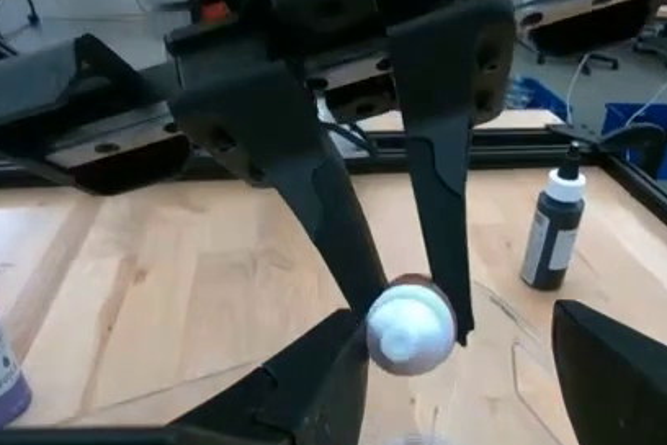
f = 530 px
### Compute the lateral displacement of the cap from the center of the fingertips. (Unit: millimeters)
Laterally, the cap lies away from the gripper tips by 11 mm to the left.

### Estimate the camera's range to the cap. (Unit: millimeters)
From the viewpoint of this photo, the cap is 104 mm away.

